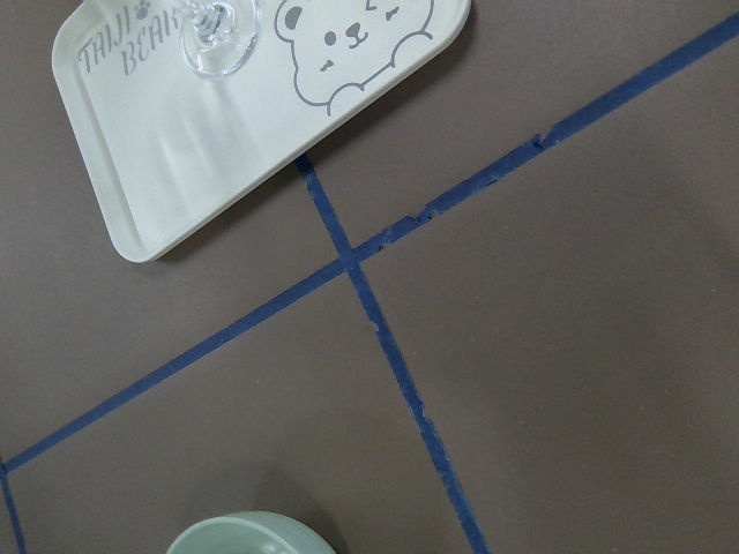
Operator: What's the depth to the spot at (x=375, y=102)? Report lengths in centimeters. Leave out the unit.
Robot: 32.8
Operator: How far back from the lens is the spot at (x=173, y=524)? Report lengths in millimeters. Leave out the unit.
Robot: 390
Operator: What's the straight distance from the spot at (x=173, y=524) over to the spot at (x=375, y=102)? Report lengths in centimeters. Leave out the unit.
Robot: 33.0
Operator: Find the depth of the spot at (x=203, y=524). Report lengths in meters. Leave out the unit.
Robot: 0.306
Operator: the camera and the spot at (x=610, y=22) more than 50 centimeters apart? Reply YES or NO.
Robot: NO
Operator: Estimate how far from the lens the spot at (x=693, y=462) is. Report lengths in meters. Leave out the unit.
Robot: 0.252
